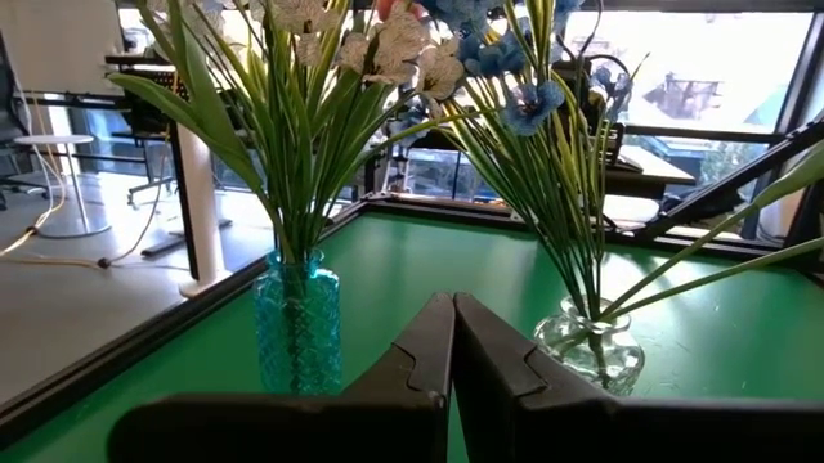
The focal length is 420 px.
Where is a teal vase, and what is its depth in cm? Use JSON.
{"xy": [296, 320], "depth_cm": 27.2}
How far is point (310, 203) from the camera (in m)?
0.256
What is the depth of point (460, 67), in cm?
22.6
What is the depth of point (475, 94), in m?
0.254
